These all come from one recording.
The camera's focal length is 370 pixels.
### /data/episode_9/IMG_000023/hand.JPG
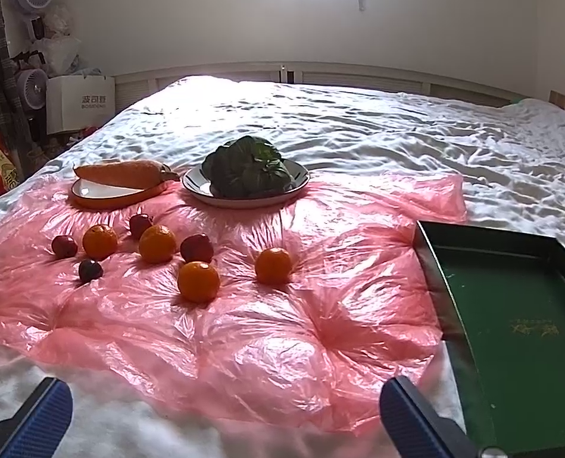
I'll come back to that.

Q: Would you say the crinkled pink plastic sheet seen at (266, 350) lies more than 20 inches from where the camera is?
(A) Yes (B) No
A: B
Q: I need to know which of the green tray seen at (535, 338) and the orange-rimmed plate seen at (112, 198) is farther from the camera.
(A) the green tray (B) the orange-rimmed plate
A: B
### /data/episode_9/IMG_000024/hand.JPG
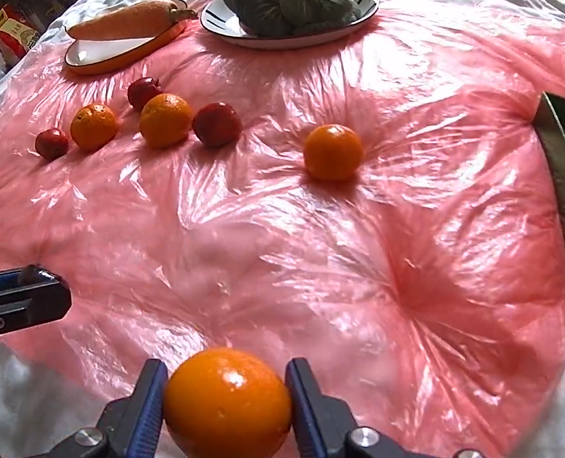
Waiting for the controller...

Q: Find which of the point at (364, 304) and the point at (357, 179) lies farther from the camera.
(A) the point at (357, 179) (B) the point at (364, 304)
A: A
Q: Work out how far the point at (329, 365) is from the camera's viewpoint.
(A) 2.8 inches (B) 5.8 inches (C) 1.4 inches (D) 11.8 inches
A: B
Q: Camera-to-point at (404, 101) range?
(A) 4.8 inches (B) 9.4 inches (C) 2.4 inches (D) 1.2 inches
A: B
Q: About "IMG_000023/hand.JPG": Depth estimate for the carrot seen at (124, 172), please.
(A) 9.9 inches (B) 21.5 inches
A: B
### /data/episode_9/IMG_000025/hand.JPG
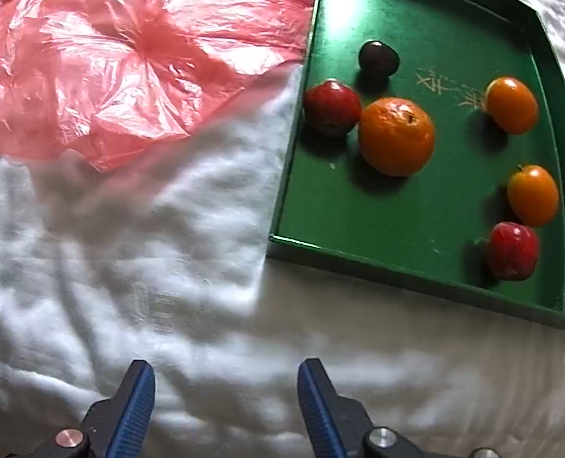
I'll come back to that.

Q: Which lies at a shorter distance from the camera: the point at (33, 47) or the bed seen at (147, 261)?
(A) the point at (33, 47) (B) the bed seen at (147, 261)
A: B
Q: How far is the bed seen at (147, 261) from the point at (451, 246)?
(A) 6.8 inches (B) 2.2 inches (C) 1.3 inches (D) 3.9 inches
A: A
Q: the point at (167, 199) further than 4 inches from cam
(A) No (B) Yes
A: B
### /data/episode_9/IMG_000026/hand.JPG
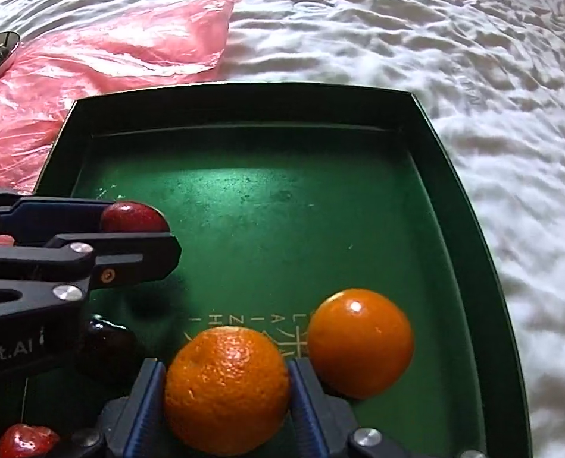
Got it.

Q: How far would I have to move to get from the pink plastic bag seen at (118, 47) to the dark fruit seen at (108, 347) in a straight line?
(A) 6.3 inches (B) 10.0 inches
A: B
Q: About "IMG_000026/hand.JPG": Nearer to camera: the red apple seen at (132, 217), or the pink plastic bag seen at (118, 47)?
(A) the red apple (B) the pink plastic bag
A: A
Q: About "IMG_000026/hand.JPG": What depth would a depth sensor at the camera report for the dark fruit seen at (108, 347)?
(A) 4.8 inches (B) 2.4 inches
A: A
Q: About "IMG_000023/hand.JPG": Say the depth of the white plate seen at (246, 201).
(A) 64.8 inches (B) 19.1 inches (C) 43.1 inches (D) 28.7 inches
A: B
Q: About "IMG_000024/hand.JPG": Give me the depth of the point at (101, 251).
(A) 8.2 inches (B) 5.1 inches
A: A
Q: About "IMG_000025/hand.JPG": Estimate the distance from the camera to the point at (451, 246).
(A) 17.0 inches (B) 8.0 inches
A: B
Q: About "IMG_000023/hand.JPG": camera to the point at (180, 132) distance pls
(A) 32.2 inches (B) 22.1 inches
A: A
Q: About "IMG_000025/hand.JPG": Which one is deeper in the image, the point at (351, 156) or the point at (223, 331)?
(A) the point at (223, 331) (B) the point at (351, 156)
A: B
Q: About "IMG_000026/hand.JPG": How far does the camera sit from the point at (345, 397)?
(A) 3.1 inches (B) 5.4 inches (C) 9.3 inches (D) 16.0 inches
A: B
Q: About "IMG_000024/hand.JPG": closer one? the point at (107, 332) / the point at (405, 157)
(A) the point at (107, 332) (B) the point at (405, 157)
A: A
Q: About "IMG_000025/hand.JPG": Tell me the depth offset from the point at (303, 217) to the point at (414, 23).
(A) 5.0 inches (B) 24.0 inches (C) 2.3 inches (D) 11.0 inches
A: C
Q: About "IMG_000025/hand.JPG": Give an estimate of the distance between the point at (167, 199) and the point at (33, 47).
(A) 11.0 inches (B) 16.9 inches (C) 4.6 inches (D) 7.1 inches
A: D
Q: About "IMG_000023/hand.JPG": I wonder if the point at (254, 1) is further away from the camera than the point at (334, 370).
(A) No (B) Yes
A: B
